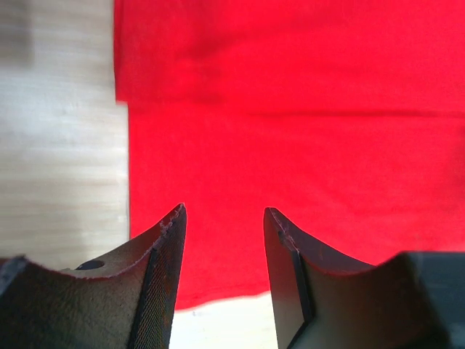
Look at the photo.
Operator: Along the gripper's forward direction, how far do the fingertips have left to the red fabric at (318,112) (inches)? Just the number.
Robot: 4.4
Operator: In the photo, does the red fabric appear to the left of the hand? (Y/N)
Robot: N
